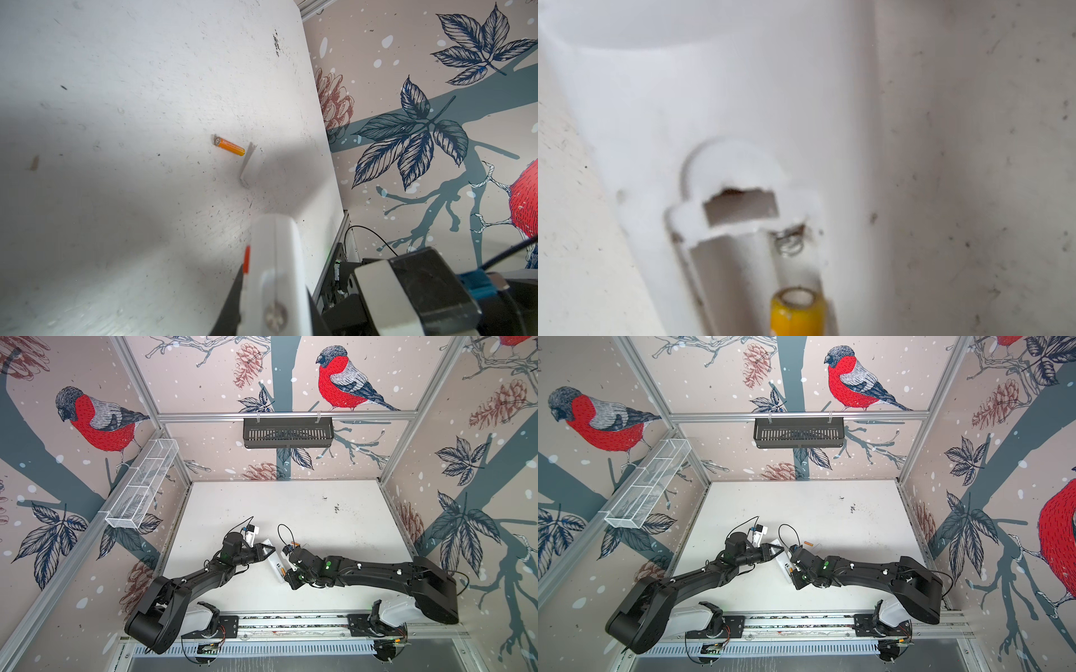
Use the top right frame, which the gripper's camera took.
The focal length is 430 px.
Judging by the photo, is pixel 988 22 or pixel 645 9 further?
pixel 988 22

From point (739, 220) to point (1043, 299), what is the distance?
0.329 ft

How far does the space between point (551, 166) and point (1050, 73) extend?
0.197 metres

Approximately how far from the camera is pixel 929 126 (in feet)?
0.461

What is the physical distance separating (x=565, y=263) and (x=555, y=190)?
0.031 meters

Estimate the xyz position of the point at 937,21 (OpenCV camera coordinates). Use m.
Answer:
(0.041, -0.042, 0.144)

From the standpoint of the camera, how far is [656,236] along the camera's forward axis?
0.229 feet

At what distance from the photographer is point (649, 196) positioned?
0.221ft

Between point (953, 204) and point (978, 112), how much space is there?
1.08 inches

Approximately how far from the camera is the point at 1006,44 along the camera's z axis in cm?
13.7

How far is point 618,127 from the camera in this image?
0.207 ft

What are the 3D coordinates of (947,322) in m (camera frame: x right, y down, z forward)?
(0.044, 0.046, 0.131)

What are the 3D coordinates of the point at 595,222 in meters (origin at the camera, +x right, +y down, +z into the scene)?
(-0.091, 0.022, 0.180)

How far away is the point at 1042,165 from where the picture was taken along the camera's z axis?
0.424 feet

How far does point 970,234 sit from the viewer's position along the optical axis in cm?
13.3

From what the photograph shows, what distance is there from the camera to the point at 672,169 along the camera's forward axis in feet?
0.214

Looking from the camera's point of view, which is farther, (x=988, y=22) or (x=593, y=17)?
(x=988, y=22)

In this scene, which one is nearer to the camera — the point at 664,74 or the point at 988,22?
the point at 664,74

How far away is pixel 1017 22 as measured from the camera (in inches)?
5.37
